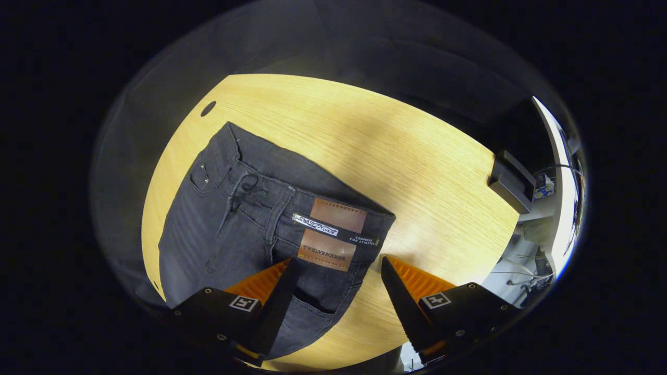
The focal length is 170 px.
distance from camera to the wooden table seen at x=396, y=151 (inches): 7
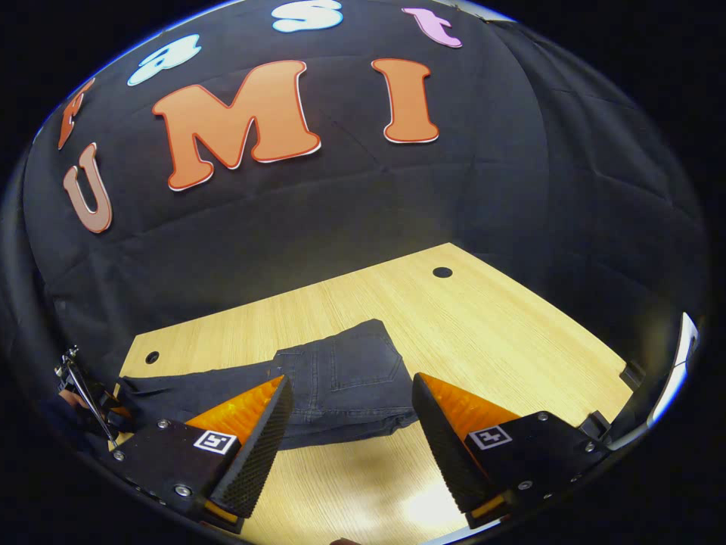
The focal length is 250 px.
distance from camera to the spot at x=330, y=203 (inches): 22
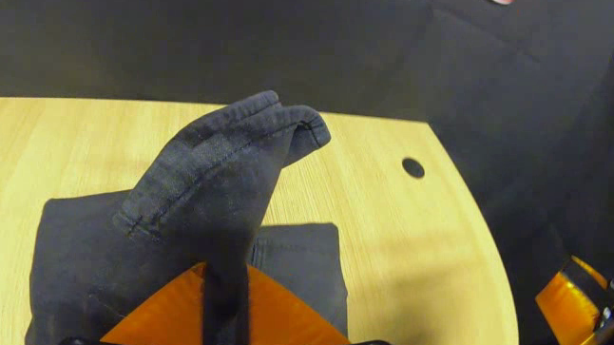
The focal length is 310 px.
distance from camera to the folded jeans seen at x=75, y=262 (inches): 10
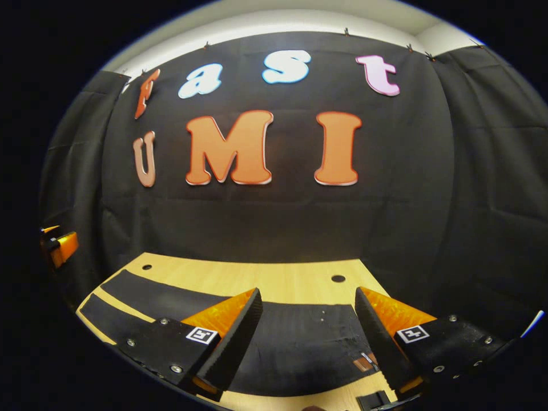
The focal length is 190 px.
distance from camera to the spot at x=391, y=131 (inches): 22
